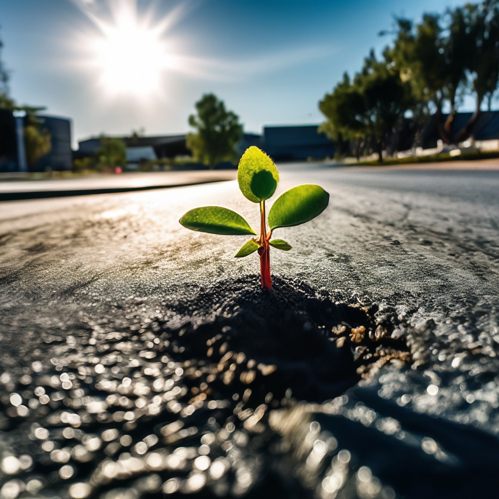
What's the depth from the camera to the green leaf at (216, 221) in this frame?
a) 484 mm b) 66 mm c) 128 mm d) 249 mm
d) 249 mm
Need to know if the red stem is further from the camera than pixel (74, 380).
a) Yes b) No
a) Yes
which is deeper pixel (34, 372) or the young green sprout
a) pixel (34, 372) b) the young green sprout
b) the young green sprout
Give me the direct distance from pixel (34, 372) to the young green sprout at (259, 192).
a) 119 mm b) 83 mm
a) 119 mm
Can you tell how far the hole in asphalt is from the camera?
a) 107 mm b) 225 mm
b) 225 mm
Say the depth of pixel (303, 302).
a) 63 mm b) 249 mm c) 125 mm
b) 249 mm
